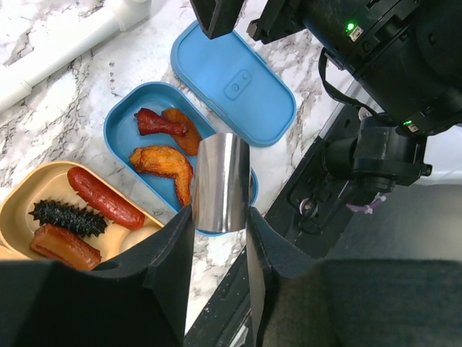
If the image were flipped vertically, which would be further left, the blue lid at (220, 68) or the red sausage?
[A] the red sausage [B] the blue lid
A
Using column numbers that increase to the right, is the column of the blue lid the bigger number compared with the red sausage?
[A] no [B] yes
B
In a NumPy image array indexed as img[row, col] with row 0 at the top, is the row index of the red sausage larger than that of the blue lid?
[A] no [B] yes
B
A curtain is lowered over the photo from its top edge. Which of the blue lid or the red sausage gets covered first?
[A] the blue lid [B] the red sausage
A
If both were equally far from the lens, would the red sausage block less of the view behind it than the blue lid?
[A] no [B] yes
B
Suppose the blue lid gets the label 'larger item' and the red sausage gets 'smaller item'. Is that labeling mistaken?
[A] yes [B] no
B
